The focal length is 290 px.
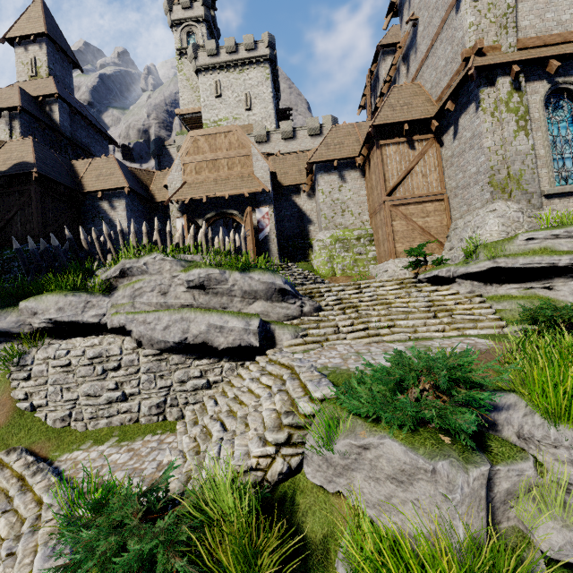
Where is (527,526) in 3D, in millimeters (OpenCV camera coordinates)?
(2653, 2643, 3150)

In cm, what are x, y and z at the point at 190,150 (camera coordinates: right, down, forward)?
(-602, -848, 1791)

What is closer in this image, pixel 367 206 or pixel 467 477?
pixel 467 477

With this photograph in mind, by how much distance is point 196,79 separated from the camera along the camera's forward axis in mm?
41562

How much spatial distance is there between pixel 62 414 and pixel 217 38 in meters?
58.0

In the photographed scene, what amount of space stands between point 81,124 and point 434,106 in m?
27.0

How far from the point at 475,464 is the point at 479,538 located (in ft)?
2.29

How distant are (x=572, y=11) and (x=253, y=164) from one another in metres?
14.9

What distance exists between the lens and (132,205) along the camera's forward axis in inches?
734

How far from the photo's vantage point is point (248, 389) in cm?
763

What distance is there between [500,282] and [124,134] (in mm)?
94360

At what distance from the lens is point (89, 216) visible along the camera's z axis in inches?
711

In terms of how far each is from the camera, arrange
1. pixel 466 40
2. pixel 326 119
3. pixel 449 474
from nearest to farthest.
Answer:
pixel 449 474 < pixel 466 40 < pixel 326 119

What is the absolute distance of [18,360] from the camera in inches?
352

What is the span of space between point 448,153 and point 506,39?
4174 mm

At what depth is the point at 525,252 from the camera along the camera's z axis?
9.45 meters

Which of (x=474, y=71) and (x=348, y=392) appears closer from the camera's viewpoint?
(x=348, y=392)

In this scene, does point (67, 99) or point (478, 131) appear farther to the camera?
point (67, 99)

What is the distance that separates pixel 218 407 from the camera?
7.55 meters

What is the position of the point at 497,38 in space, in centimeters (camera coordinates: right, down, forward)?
(832, -980, 1130)

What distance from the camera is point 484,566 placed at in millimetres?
2477

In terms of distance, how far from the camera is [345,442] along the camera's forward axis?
3.76 m

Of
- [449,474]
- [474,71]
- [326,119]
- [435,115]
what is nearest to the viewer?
[449,474]
